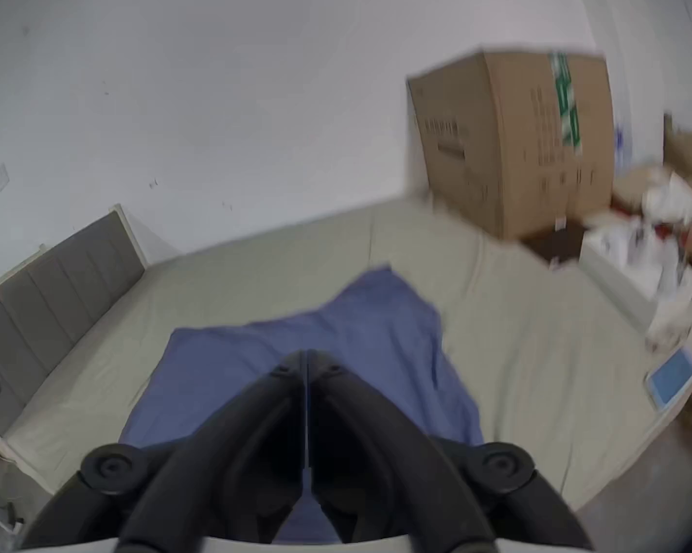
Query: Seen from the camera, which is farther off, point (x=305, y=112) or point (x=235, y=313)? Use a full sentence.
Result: As for point (x=305, y=112) and point (x=235, y=313), the farther away is point (x=305, y=112).
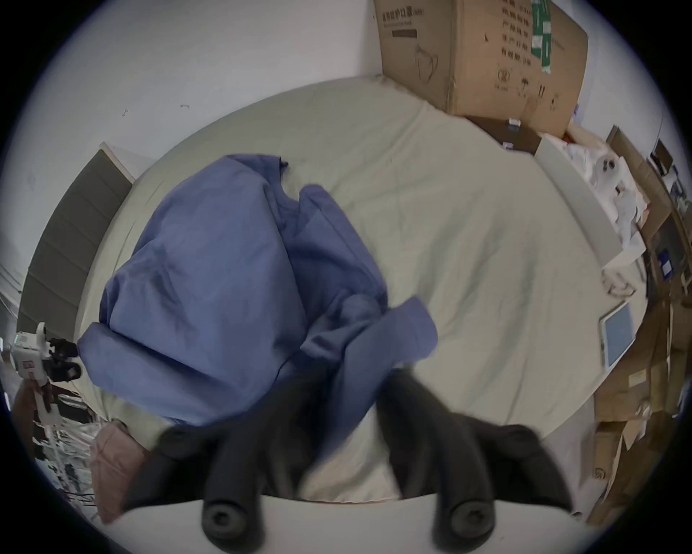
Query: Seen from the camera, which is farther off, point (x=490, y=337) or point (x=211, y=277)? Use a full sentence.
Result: As for point (x=490, y=337) and point (x=211, y=277), the farther away is point (x=211, y=277).
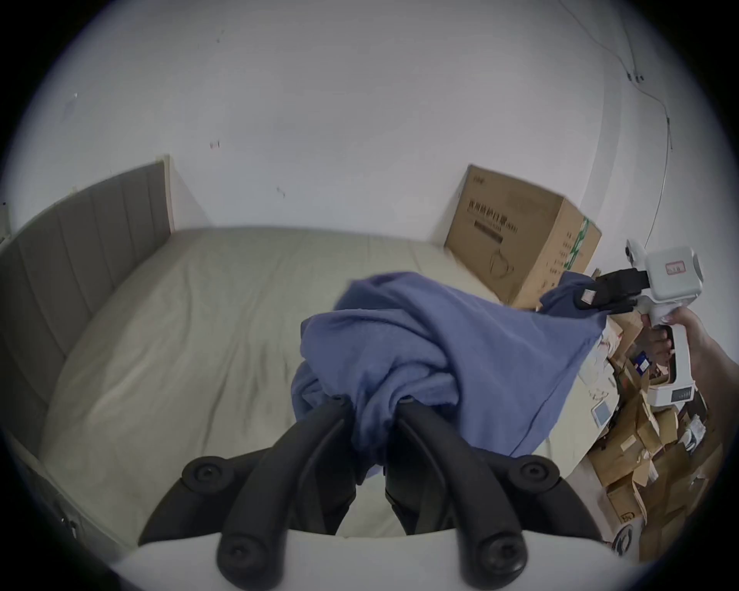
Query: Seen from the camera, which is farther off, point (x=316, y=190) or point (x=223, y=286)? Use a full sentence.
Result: As for point (x=316, y=190) and point (x=223, y=286), the farther away is point (x=316, y=190).
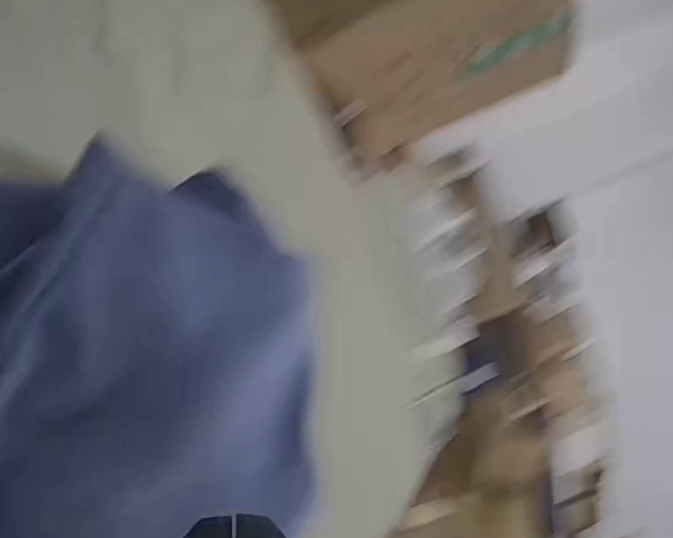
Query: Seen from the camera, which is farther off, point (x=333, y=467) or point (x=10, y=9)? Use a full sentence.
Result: As for point (x=333, y=467) and point (x=10, y=9), the farther away is point (x=333, y=467).
